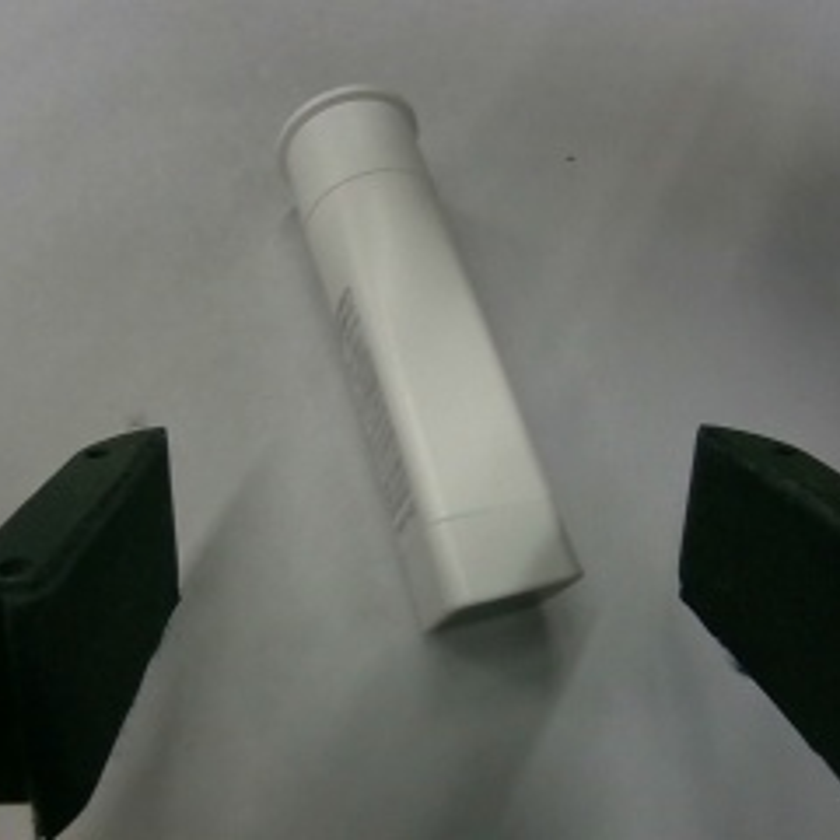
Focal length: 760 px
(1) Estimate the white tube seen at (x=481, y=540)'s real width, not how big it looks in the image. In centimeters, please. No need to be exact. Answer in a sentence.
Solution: For the white tube seen at (x=481, y=540), the width is 2 centimeters.
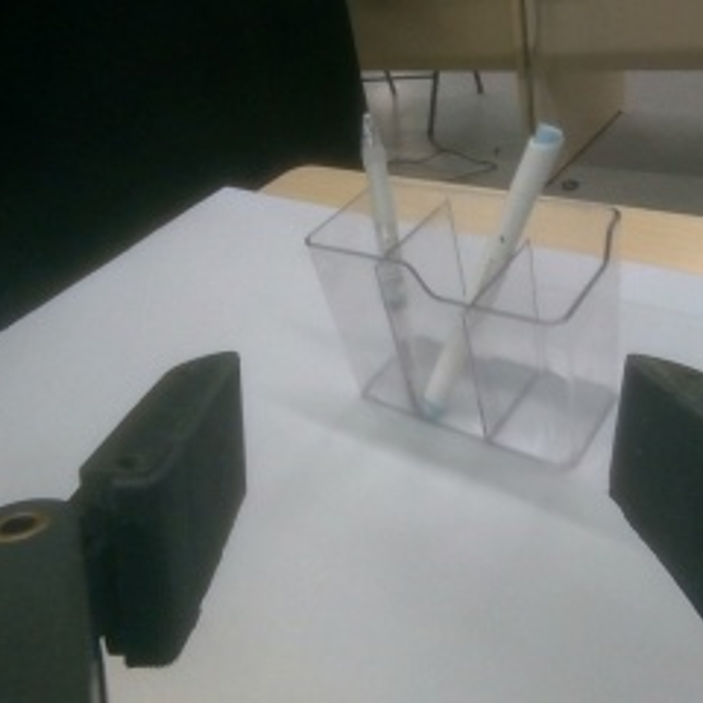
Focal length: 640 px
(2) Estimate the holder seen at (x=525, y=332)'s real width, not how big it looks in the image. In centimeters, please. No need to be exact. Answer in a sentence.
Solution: For the holder seen at (x=525, y=332), the width is 13 centimeters.
